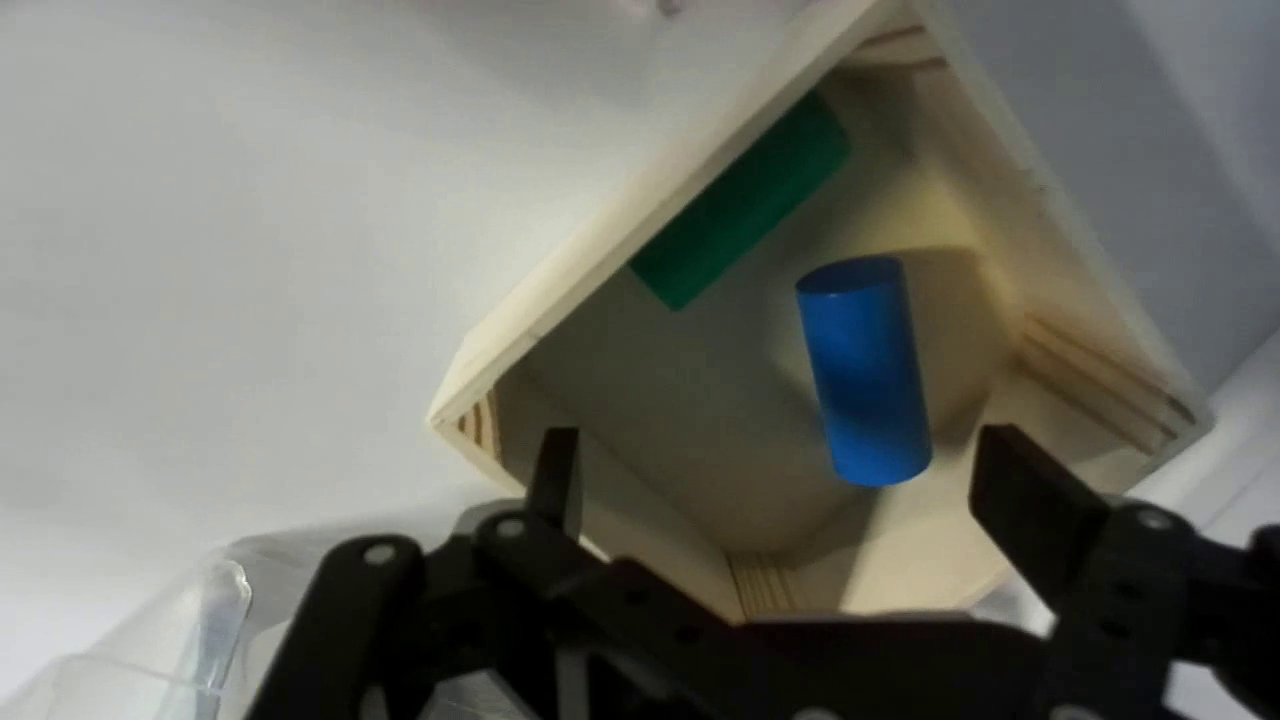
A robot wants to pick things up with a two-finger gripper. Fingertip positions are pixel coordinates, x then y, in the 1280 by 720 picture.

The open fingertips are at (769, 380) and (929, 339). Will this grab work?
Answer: Yes

